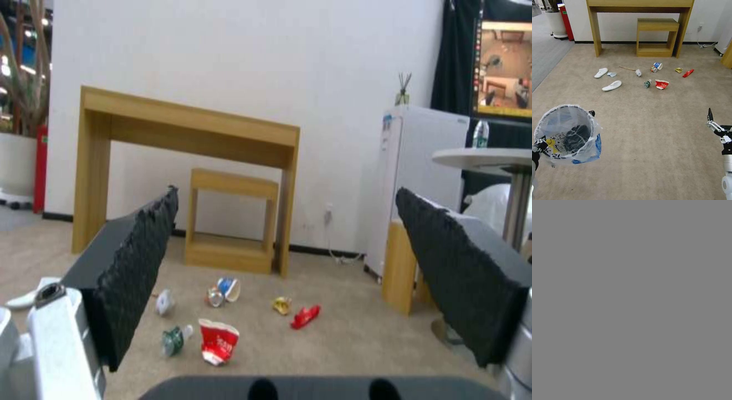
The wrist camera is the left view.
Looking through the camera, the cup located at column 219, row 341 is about 94.6 centimeters away.
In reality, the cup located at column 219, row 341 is 12.6 centimeters wide.
